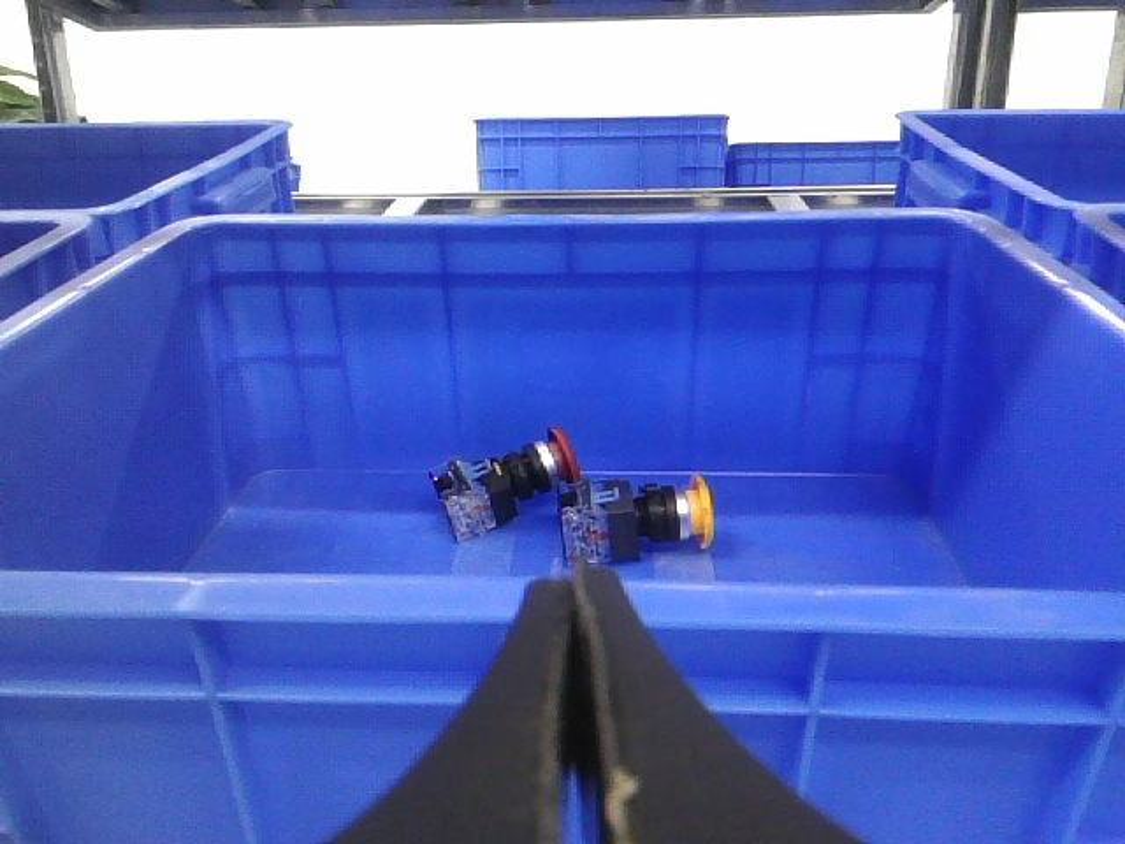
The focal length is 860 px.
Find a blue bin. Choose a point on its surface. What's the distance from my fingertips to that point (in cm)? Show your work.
Where the fingertips would meet: at (579, 639), depth ≈ 11.7 cm
Blue bin: at (584, 153), depth ≈ 148.2 cm
Forward = object depth - fingertip depth = 148.2 - 11.7 = 136.5 cm
Right of the fingertips ≈ 4.3 cm
Down from the fingertips ≈ -45.6 cm
Straight-line distance = sqrt(forward^2 + right^2 + down^2) = sqrt(136.5^2 + 4.3^2 + (-45.6)^2) = 144.0 cm
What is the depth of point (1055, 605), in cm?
18.1
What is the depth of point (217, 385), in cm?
49.4
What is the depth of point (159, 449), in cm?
43.3
